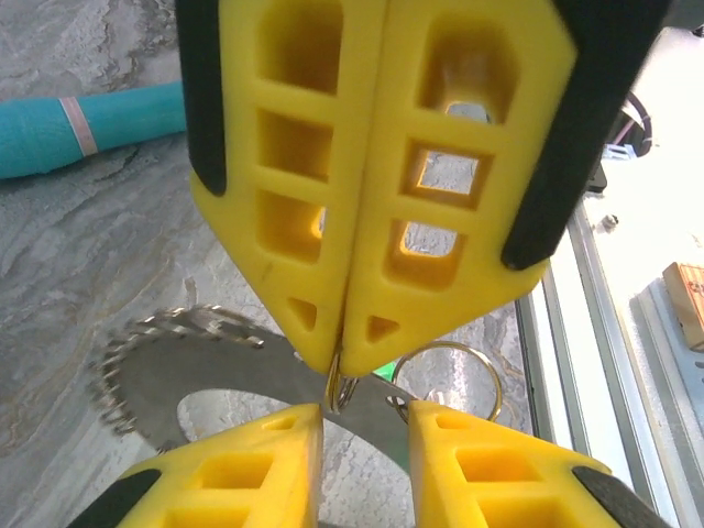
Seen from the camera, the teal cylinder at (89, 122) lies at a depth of 27.1 centimetres.
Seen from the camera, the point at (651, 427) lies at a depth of 24.0 centimetres.
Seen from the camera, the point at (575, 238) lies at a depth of 31.8 centimetres.
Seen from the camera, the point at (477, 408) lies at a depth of 23.3 centimetres.
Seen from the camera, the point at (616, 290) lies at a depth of 29.3 centimetres.
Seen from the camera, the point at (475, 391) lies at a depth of 23.8 centimetres.
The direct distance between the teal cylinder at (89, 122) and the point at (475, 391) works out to 28.6 centimetres.
